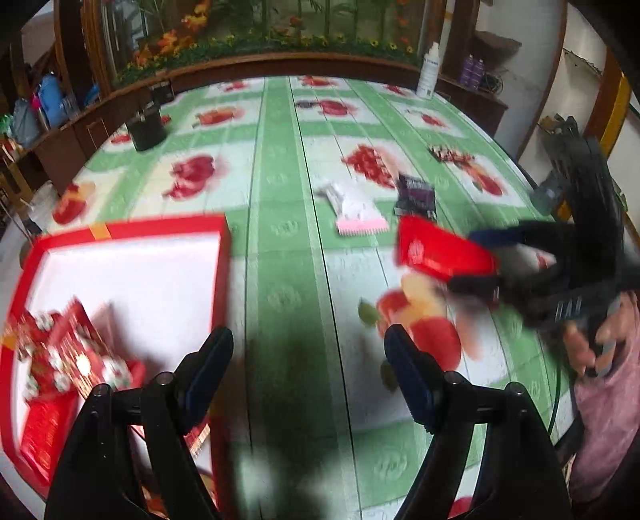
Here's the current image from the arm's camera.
Of the pair the point at <451, 238> and the point at <319, 395>, the one farther out is the point at <451, 238>.
Measured in 3D, the distance from the point at <319, 395> to the point at <499, 295> is 0.13 m.
Comparing the point at <426, 332> with the point at <499, 295>, the nearer to the camera is the point at <499, 295>.
The estimated depth of the point at <238, 383> from the camera is 0.14 m.
